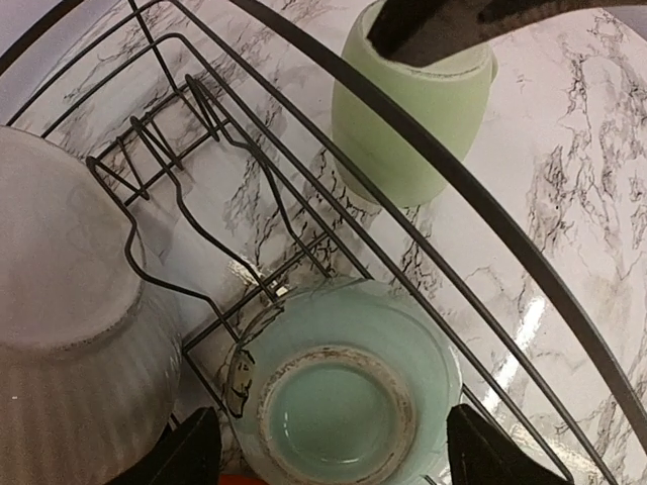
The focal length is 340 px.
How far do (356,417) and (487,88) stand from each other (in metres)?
0.139

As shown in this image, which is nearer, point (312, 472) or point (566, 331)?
point (312, 472)

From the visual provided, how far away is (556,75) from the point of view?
23.2 cm

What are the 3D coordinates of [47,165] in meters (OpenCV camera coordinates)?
(-0.141, -0.042, 0.126)

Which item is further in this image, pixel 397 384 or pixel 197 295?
pixel 197 295

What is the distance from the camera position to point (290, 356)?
11.4cm

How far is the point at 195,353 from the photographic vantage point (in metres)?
0.188

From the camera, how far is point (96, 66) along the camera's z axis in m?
0.255

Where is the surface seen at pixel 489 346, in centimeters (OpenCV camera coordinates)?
(9.5, 5.7, 18.3)

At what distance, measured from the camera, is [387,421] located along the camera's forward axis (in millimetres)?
104

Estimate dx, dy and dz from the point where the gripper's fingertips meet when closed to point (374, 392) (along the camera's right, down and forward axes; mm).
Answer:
(14, -5, 15)

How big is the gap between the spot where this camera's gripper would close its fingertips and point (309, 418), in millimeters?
17

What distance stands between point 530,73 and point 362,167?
0.195 m

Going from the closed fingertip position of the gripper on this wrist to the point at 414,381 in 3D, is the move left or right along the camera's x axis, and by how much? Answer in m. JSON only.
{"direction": "right", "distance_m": 0.029}

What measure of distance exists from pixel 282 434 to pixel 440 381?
0.061m

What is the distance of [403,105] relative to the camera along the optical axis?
12.3 cm

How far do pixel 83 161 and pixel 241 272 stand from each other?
0.175 metres

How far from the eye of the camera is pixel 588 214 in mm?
200

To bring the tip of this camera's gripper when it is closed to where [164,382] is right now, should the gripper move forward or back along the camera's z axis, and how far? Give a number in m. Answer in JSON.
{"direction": "forward", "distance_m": 0.035}

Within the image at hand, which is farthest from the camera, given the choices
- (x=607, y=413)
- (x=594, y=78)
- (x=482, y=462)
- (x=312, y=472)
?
(x=594, y=78)

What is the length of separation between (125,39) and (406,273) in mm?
347

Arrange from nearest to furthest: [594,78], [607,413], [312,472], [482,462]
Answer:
[482,462] → [312,472] → [607,413] → [594,78]

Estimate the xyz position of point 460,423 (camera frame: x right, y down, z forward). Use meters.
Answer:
(0.037, 0.049, 0.083)

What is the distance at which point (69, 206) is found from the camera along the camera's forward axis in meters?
0.126

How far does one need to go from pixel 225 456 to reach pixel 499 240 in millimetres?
214

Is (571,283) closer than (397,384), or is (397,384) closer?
(397,384)

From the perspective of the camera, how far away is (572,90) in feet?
0.748
